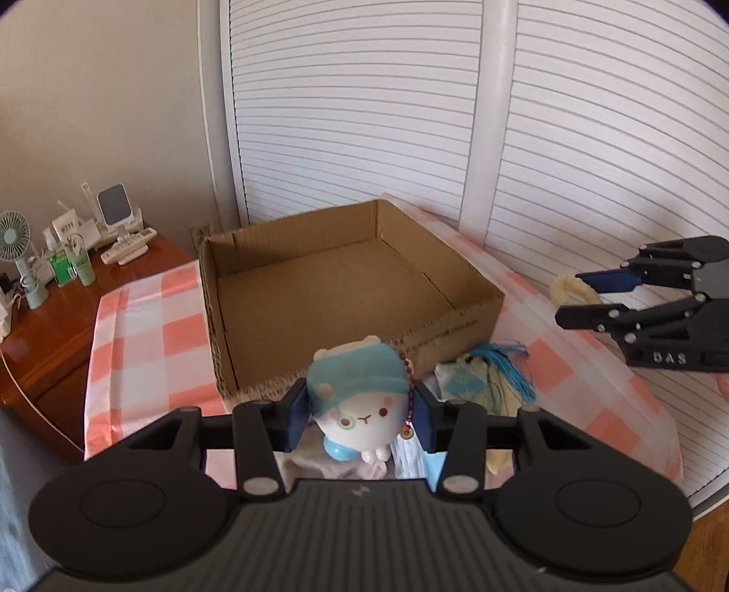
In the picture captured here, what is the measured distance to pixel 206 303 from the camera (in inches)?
11.41

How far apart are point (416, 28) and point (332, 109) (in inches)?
10.18

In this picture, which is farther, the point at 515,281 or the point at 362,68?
the point at 362,68

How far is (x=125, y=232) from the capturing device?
0.61 metres

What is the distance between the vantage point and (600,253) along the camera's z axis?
410 millimetres

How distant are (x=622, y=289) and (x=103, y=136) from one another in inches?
40.50

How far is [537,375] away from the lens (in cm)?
31.6

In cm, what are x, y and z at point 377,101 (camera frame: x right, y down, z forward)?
(3.3, -38.2, 55.2)

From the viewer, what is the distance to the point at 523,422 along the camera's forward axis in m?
0.08

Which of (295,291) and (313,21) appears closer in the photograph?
(295,291)

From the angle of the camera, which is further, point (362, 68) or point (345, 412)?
point (362, 68)

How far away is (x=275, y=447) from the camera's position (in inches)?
3.79

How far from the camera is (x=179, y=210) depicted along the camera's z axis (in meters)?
0.90

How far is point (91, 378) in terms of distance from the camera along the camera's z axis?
11.95 inches

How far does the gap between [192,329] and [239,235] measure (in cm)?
13.0

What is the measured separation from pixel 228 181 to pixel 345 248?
2.294 ft

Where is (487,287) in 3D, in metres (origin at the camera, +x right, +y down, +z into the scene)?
(0.123, -0.018, 0.311)

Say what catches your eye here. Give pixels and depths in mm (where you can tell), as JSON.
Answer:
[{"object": "bright blue tassel", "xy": [505, 371], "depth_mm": 299}, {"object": "red bead chain", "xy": [412, 385]}, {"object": "scrunchie", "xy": [565, 292], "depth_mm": 222}]
